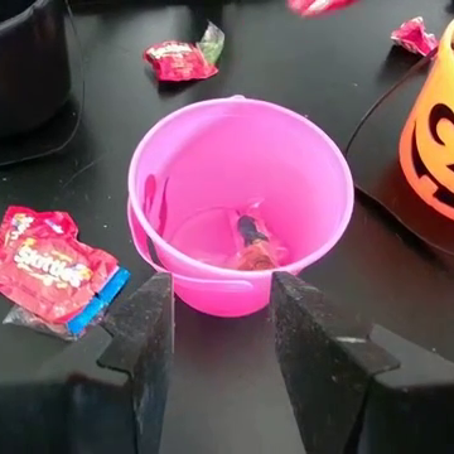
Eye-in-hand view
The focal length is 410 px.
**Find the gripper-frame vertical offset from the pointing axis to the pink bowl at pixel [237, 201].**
down: 0.055 m

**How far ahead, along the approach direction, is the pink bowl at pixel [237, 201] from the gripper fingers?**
around 0.258 m

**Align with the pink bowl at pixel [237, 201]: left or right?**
right

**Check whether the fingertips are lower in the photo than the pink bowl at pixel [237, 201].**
yes

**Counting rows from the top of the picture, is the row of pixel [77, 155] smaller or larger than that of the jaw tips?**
smaller

